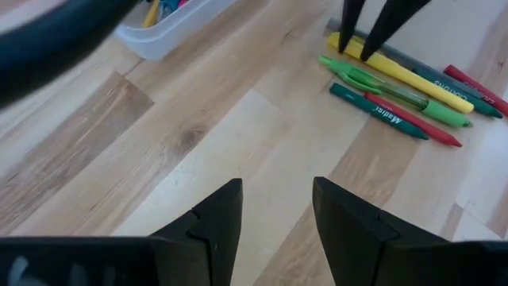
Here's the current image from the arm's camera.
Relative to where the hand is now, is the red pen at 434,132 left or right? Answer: right
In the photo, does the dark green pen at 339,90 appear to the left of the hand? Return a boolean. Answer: false
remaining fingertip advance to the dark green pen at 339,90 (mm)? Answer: 114 millimeters
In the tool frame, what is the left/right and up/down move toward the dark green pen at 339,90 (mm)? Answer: right by 57 millimeters, then up by 26 millimeters
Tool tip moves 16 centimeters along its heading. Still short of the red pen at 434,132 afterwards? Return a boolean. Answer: false
